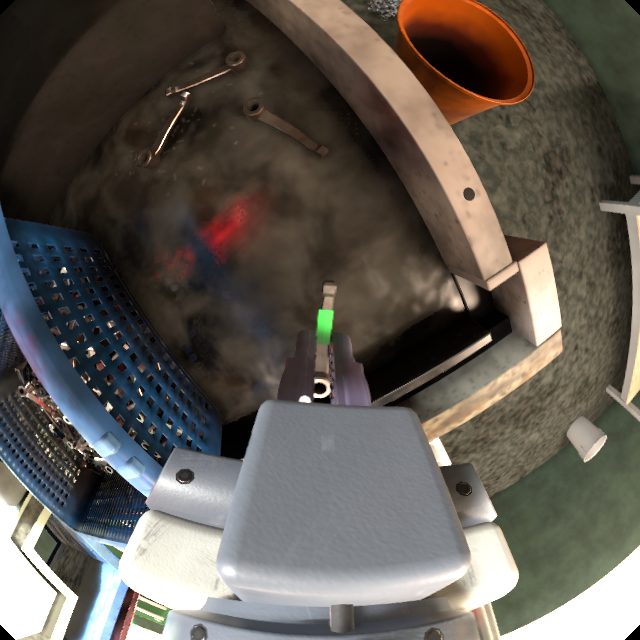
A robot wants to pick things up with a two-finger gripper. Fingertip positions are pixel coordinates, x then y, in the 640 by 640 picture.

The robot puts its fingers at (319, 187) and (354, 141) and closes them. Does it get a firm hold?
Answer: No

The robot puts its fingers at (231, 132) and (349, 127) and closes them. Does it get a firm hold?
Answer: No

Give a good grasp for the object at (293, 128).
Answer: [[254, 93], [327, 169]]

